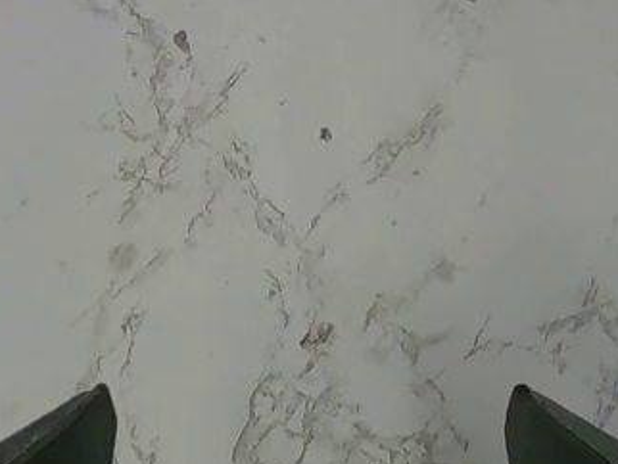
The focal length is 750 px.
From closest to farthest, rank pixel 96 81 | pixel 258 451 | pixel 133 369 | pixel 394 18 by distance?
pixel 258 451 < pixel 133 369 < pixel 394 18 < pixel 96 81

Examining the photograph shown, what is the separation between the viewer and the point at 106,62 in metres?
0.364

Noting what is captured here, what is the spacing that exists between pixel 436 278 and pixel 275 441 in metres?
0.079

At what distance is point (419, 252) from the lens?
0.871 feet

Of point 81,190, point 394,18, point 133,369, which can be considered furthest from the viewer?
point 81,190

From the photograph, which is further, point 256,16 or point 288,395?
point 256,16

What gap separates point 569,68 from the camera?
0.276m

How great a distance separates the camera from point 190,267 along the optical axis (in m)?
0.297

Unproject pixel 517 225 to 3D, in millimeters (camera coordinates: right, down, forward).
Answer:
(71, -2, 257)

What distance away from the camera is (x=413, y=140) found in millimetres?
286

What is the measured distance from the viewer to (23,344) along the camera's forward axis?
0.310m

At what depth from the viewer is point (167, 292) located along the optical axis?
0.296 m

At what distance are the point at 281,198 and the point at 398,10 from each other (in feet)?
0.302

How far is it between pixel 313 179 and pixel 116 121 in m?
0.106

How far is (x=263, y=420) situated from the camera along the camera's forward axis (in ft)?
0.848

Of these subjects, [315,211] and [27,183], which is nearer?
[315,211]

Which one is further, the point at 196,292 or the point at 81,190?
the point at 81,190

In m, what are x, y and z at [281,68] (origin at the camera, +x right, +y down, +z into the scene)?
(-0.012, -0.068, 0.324)

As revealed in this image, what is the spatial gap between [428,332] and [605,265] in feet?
0.200

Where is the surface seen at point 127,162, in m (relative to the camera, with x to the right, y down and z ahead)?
(-0.079, -0.030, 0.333)

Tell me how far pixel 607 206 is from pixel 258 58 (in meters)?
0.160

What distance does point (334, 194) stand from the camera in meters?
0.288

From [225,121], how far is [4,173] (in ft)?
0.377
